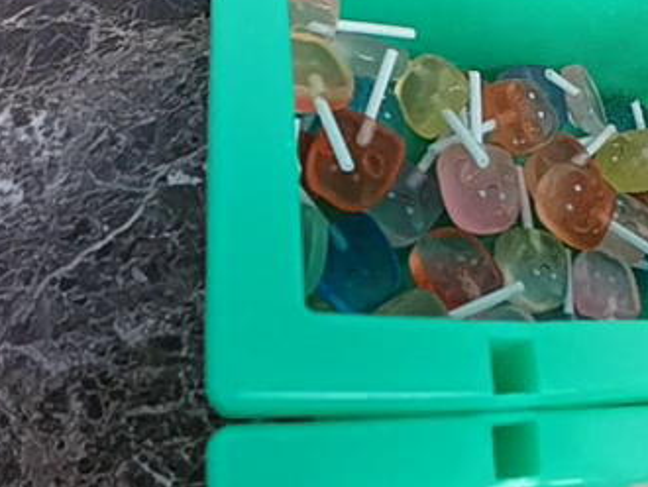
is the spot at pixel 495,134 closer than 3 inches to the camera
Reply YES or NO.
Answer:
NO
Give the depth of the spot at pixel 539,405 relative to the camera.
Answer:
Roughly 3.0 inches.
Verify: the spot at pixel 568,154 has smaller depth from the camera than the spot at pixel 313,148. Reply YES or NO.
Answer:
NO
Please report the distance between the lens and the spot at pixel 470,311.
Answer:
The spot at pixel 470,311 sits about 6.0 inches away.
